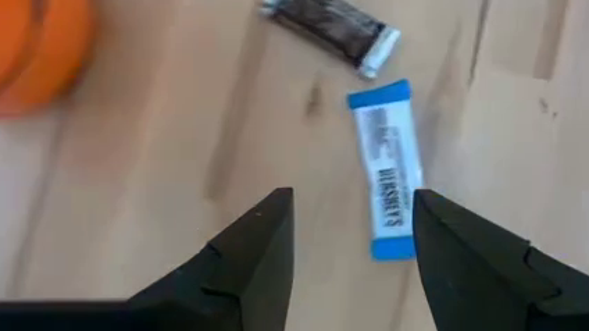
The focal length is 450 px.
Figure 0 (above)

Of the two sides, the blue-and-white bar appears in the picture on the right.
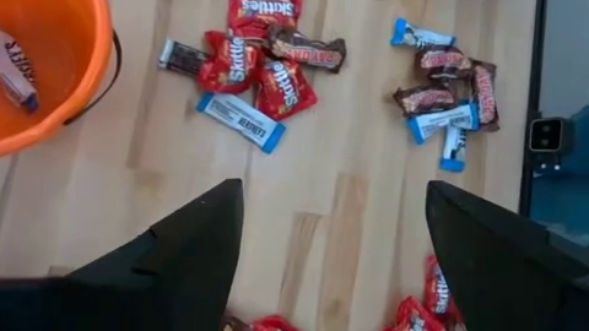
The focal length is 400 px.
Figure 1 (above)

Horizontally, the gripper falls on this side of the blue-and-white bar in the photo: right
